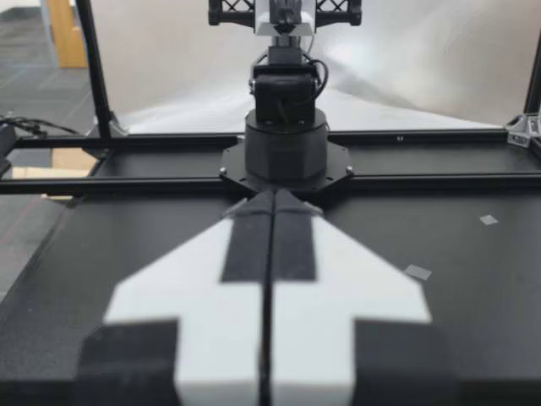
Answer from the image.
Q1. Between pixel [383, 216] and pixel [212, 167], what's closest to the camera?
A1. pixel [383, 216]

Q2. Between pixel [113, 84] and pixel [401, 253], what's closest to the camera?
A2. pixel [401, 253]

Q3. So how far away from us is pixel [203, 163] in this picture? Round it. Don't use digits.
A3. eighty-nine centimetres

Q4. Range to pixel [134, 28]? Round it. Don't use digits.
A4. ninety centimetres

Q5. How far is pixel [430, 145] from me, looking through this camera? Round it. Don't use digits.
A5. ninety-four centimetres

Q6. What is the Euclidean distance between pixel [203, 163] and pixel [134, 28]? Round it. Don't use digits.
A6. twenty-five centimetres

